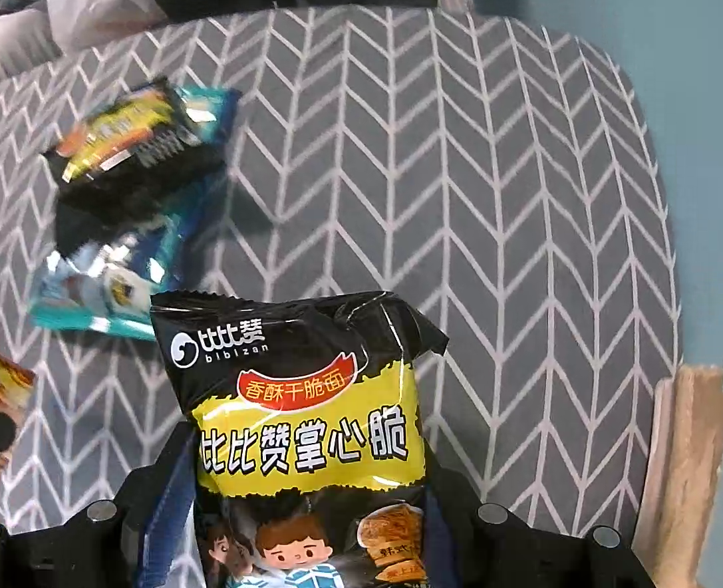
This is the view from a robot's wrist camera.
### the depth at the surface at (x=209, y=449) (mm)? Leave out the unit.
97

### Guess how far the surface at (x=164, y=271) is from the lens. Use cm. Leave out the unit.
18

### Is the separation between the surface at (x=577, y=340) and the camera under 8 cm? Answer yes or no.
no

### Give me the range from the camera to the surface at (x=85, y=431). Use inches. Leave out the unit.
7

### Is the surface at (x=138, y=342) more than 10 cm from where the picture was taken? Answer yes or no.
yes

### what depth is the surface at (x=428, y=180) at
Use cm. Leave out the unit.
21

